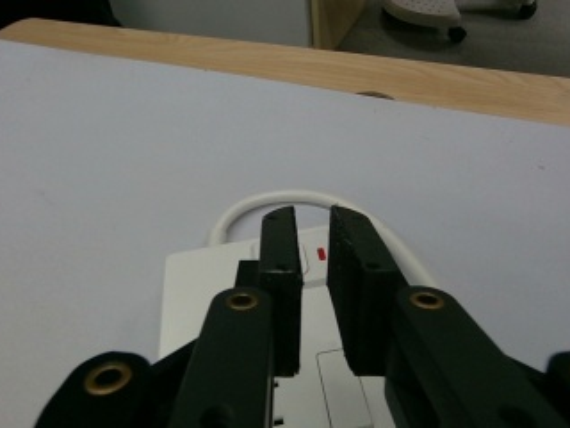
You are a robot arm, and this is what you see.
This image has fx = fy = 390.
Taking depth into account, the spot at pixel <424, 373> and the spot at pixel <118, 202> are 23.4 cm apart.
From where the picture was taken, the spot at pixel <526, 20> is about 157.1 cm away.
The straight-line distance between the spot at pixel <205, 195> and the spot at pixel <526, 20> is 184.6 cm.
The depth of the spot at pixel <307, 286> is 16.5 cm.
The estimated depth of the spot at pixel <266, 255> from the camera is 8.3 cm.
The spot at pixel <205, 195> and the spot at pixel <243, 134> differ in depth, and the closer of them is the spot at pixel <205, 195>.
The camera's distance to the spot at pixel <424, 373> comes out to 5.9 cm.
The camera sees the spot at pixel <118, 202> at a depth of 25.1 cm.
